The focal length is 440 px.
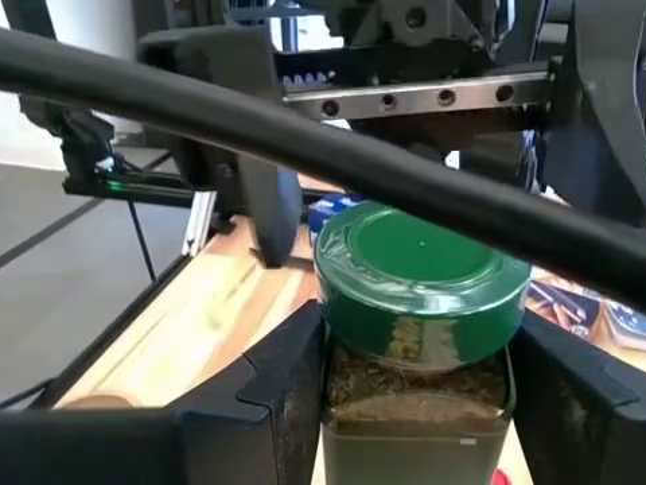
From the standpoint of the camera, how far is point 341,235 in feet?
0.29

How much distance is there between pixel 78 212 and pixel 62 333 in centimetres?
91.3

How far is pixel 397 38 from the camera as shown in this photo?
0.482ft

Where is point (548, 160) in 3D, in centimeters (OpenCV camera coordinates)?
(7.8, -2.8, 14.3)

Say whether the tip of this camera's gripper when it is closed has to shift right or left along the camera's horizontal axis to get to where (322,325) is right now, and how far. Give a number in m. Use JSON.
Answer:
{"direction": "left", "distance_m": 0.023}

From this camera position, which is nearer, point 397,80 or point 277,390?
point 277,390

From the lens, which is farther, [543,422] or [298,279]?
[298,279]

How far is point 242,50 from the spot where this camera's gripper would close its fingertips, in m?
0.09

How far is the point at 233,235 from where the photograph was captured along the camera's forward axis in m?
0.61

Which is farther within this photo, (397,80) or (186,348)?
(186,348)

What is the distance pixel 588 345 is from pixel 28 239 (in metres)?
2.44

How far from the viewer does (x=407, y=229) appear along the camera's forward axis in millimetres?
89

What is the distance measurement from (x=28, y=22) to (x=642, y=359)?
0.80 meters

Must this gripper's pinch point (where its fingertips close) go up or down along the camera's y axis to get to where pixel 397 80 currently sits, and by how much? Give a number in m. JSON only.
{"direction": "up", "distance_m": 0.076}

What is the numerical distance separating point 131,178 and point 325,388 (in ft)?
2.32

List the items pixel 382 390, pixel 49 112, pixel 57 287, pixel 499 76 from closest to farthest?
pixel 382 390 → pixel 499 76 → pixel 49 112 → pixel 57 287

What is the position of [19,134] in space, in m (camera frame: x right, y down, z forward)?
(-1.765, -0.635, 2.744)

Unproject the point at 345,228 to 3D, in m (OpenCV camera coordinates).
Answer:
(0.005, -0.003, 0.091)

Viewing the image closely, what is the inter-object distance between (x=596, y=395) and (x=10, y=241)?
247.8cm

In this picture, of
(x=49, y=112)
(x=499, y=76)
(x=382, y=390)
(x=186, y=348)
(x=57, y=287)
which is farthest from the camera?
(x=57, y=287)

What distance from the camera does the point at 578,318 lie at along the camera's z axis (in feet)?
1.31

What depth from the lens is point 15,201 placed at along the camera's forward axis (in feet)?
8.00

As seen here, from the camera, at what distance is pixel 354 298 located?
76mm

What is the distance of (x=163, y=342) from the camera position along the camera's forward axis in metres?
0.44

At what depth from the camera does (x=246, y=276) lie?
0.53 m

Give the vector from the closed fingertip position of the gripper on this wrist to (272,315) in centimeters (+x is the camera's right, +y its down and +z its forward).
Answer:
(-7.5, 5.9, 36.3)

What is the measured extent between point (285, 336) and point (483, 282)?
0.04 metres
